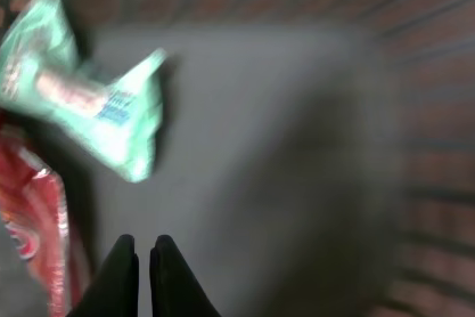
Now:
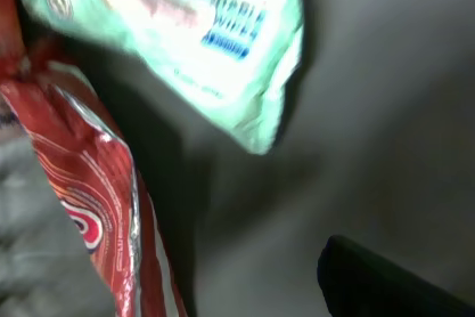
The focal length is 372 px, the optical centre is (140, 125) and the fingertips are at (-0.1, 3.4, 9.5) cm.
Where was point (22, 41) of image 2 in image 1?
out of view
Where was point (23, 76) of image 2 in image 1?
out of view
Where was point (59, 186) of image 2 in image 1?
[6, 213]
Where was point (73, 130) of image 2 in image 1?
[18, 172]
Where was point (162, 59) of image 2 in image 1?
[73, 126]
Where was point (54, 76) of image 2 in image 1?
[5, 137]
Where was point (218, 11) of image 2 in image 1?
[106, 99]
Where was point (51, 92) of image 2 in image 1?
[4, 148]
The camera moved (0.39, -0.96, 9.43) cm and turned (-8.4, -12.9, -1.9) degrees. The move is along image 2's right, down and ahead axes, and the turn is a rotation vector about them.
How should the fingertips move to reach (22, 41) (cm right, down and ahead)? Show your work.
Match in image 1: out of view, so can't triangulate
Depth ~ 16.7 cm
Right of the camera = (x - centre x) * depth / focal length = (22 - 140) * 16.7 / 372 = -5.3 cm
Down from the camera = (y - centre y) * depth / focal length = (41 - 125) * 16.7 / 372 = -3.8 cm
Offset = (right, down, depth) - fingertips = (-5.3, -3.8, 16.7) - (-0.1, 3.4, 9.5) = (-5.2, -7.2, 7.2) cm
Would the fingertips close on that exact spot? no
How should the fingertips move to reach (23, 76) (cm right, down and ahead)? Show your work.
Match in image 1: out of view, so can't triangulate
Depth ~ 15.3 cm
Right of the camera = (x - centre x) * depth / focal length = (23 - 140) * 15.3 / 372 = -4.8 cm
Down from the camera = (y - centre y) * depth / focal length = (76 - 125) * 15.3 / 372 = -2.0 cm
Offset = (right, down, depth) - fingertips = (-4.8, -2.0, 15.3) - (-0.1, 3.4, 9.5) = (-4.7, -5.4, 5.8) cm
Would the fingertips close on that exact spot? no
